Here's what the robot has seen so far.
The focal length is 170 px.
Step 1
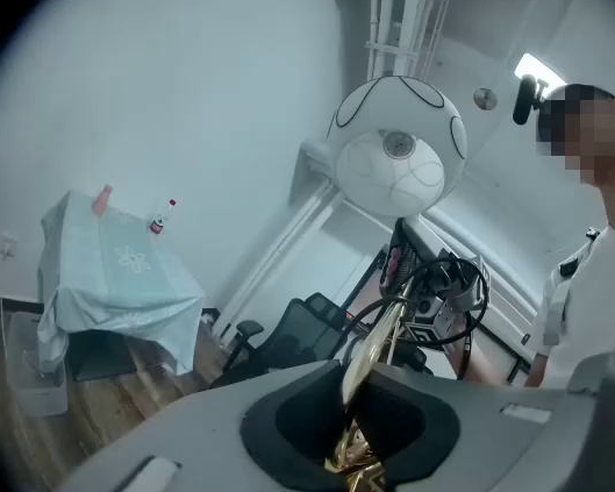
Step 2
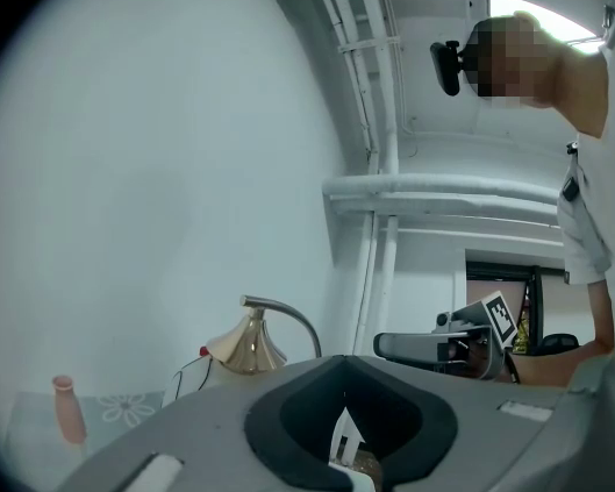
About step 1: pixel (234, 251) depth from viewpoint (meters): 1.75
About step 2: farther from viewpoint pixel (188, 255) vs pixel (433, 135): pixel (433, 135)
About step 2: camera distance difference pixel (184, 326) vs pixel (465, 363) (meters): 0.36
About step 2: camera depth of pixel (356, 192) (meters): 1.24
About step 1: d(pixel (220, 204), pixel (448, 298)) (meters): 1.47
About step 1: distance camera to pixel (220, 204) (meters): 1.31
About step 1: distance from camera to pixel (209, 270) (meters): 1.59
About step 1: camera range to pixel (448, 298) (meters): 0.18
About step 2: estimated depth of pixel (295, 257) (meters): 1.03
